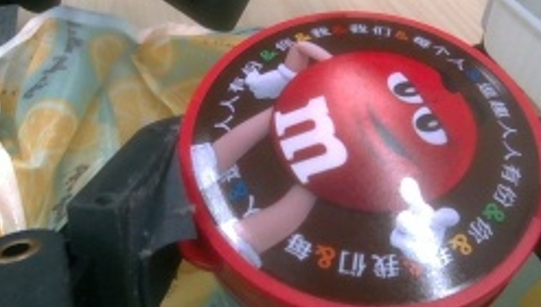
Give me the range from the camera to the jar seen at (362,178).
6.9 centimetres

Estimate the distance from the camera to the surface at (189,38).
21.9 centimetres

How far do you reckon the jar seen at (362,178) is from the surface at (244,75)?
2.9 centimetres

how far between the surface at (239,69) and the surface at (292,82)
1.1 centimetres

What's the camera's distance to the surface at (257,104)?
8.0 centimetres

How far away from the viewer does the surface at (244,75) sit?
8.4 centimetres

